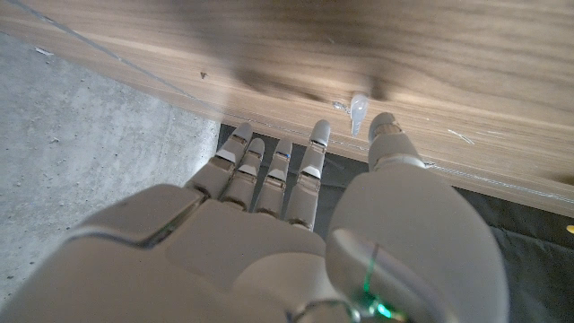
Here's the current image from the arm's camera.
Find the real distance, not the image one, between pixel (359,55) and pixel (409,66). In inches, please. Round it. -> That's roughly 1 in.
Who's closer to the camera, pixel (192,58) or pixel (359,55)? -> That would be pixel (359,55).
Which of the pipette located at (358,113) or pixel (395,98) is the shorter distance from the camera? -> Should be pixel (395,98).
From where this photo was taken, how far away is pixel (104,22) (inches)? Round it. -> I'd say 6 in.
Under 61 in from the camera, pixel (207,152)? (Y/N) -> Y.
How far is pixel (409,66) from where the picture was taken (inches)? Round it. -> Approximately 4 in.
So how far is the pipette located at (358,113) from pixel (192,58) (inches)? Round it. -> roughly 6 in
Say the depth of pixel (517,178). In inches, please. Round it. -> It's 10 in away.
